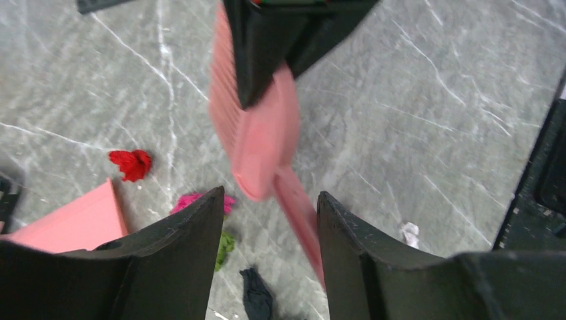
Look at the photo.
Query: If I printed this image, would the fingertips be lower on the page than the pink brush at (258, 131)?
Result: Yes.
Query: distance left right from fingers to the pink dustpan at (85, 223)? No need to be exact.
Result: About 22 centimeters left.
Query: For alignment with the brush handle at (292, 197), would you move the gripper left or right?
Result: Right!
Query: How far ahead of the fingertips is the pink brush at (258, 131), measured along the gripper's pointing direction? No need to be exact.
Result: Roughly 4 centimeters ahead of the tips.
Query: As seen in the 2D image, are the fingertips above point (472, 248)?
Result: Yes.
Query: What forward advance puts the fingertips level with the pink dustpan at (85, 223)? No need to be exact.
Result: 7 centimeters.
